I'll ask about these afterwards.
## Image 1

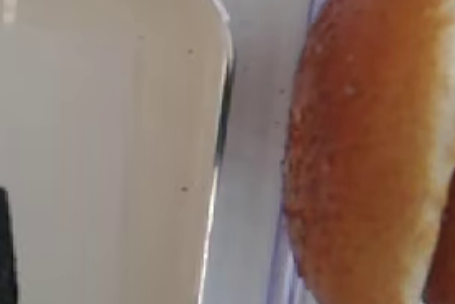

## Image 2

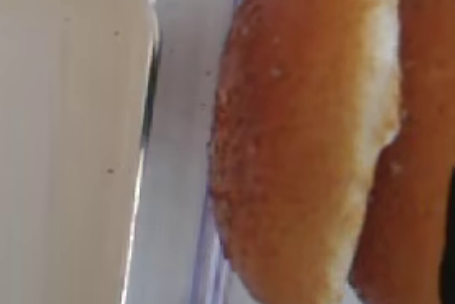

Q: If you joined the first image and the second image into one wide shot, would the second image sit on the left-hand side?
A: no
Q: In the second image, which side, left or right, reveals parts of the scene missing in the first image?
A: right
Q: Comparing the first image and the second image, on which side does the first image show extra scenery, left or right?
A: left
